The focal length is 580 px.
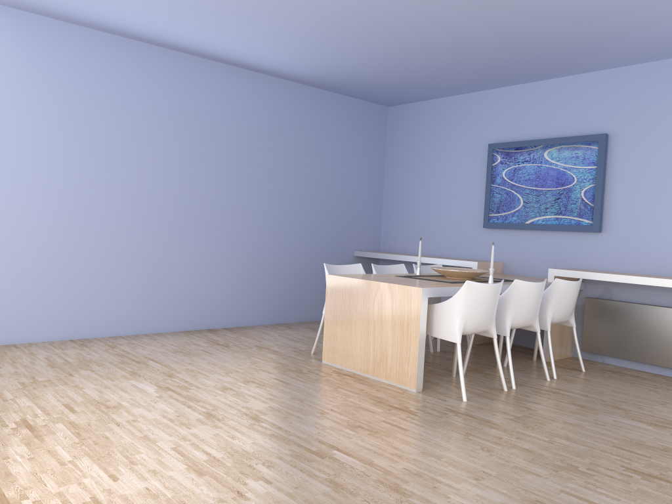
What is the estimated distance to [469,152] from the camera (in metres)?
6.50

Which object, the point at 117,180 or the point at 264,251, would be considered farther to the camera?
the point at 264,251

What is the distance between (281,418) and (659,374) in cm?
352

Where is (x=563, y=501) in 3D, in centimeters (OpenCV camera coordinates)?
(95, 104, 243)

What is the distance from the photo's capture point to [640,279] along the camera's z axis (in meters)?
4.68

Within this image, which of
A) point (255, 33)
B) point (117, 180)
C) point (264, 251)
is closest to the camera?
point (255, 33)

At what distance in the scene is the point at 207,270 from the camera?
590cm

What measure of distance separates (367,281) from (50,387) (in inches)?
87.7

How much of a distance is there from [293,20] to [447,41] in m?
1.30

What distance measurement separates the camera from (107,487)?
2.32 meters

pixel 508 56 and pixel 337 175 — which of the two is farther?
pixel 337 175

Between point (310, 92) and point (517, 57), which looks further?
point (310, 92)

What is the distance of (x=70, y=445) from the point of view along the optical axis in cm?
272

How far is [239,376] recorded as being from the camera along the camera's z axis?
4148 mm

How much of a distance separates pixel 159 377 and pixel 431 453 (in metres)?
2.03

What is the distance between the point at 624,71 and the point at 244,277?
4154 mm

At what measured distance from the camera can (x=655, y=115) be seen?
5.04m

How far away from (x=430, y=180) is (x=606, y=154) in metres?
2.08

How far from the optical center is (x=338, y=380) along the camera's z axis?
13.7 ft

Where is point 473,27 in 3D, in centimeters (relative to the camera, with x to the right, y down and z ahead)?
(106, -173, 450)

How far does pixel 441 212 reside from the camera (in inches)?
267

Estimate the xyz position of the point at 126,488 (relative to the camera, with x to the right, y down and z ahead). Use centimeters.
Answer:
(-84, 94, 232)

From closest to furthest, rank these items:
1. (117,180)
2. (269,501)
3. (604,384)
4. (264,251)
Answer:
(269,501) → (604,384) → (117,180) → (264,251)
